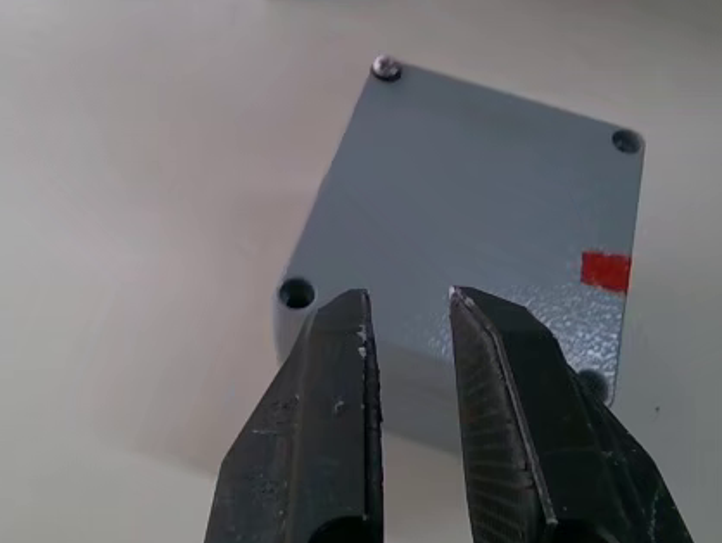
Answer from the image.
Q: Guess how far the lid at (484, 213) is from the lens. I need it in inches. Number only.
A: 6.1
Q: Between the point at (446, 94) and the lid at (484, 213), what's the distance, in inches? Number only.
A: 1.4
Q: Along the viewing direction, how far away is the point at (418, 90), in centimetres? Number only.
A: 16.9
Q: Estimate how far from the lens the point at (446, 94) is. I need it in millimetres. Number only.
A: 169
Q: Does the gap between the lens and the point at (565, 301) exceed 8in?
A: No.
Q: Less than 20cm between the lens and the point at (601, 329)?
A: Yes.
